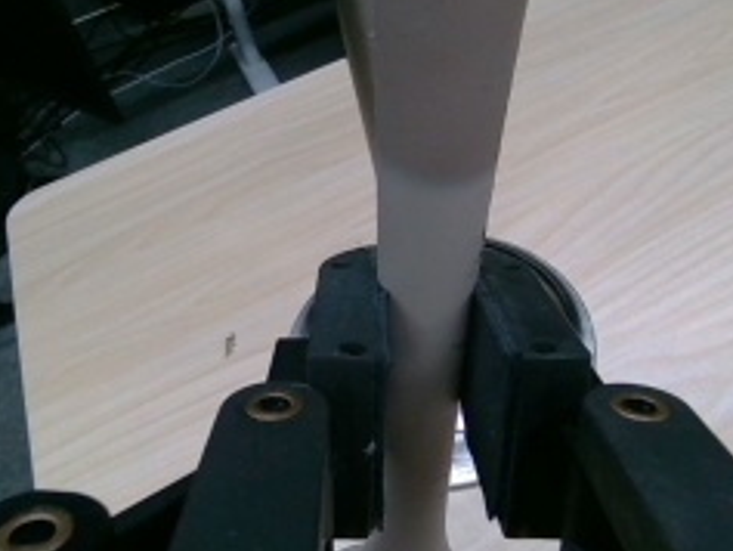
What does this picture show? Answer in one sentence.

It shows a black gripper holding a long, pale object over a light-coloured table.

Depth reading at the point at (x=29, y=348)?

380 mm

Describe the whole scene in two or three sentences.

A black two-jaw gripper is closed around a long, pale object above a light wood-look table. Behind the jaws, part of a round object with a shiny rim can be seen on the table. Past the table's edge, the background is dark, with some cables visible.

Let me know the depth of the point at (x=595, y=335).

311 mm

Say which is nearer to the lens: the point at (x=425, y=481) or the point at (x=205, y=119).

The point at (x=425, y=481)

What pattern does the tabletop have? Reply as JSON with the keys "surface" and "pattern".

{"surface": "tabletop", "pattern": "light wood grain"}

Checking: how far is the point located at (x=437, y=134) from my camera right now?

77 mm

